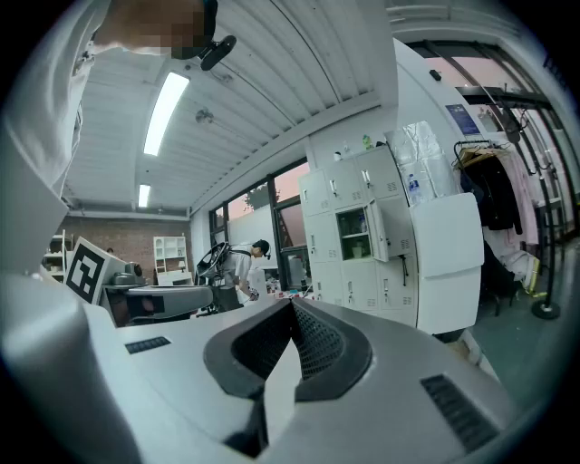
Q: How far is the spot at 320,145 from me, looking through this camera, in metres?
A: From where the picture was taken, the spot at 320,145 is about 1.73 metres away.
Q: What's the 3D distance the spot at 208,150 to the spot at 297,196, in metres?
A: The distance separating the spot at 208,150 and the spot at 297,196 is roughly 1.77 metres.
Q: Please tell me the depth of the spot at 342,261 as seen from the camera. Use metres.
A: The spot at 342,261 appears at a camera distance of 1.13 metres.
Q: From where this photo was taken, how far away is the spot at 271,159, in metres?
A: Along the camera's viewing axis, the spot at 271,159 is 2.20 metres out.
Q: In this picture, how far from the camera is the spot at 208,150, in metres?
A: The camera's distance to the spot at 208,150 comes out to 1.99 metres.
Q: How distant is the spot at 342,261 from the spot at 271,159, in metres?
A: As the crow flies, the spot at 271,159 to the spot at 342,261 is 2.02 metres.
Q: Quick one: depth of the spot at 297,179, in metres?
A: The camera's distance to the spot at 297,179 comes out to 1.39 metres.
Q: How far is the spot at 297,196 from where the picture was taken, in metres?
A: Seen from the camera, the spot at 297,196 lies at a depth of 2.23 metres.
